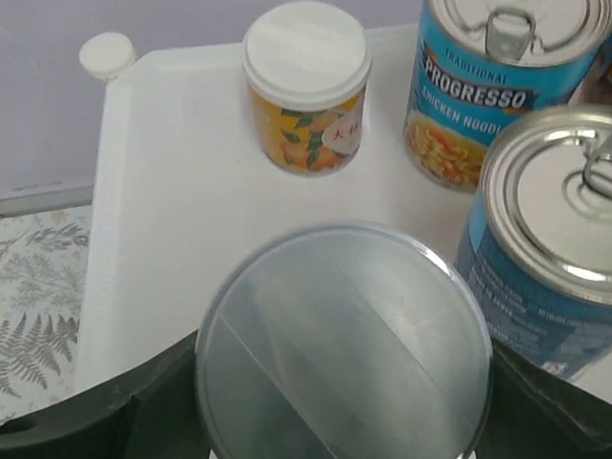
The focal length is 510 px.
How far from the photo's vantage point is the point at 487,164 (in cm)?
18.6

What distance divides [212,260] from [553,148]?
0.184 metres

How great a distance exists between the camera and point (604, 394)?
23.4 centimetres

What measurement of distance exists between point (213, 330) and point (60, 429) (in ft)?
0.153

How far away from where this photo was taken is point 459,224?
0.294m

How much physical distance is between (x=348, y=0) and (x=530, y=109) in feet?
1.068

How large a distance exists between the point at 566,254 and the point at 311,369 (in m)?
0.104

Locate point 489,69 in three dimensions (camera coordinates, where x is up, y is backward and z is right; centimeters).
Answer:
(6.7, -21.4, 7.8)

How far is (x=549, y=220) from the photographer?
17.2cm

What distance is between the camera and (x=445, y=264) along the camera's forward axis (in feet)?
0.381

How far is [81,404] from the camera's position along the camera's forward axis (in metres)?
0.088

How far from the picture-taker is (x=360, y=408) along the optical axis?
0.108 meters

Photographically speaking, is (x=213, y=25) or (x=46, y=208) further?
(x=46, y=208)

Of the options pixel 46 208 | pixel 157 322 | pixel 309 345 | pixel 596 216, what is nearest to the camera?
pixel 309 345

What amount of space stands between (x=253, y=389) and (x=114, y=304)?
0.190 meters

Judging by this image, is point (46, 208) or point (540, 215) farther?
point (46, 208)

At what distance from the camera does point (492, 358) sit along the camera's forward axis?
10.9 centimetres

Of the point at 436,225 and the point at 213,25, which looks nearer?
the point at 436,225

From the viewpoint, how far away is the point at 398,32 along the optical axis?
1.165ft

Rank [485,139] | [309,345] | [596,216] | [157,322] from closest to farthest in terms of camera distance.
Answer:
[309,345] → [596,216] → [485,139] → [157,322]

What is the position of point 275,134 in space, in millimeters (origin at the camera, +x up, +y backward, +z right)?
(52, -286, -16)

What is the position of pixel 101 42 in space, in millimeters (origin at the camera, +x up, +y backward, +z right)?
(124, -363, -136)

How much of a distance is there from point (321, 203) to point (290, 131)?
50 mm
